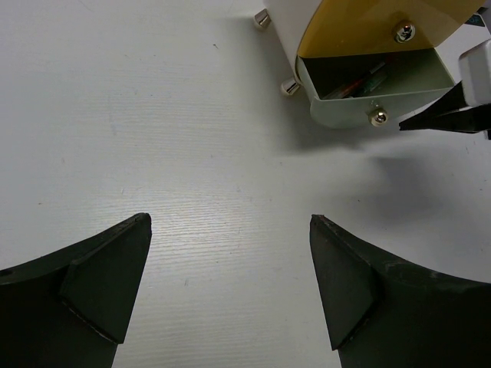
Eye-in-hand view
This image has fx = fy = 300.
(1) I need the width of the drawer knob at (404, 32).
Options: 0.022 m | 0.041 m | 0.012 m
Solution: 0.022 m
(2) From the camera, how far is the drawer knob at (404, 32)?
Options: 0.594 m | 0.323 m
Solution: 0.323 m
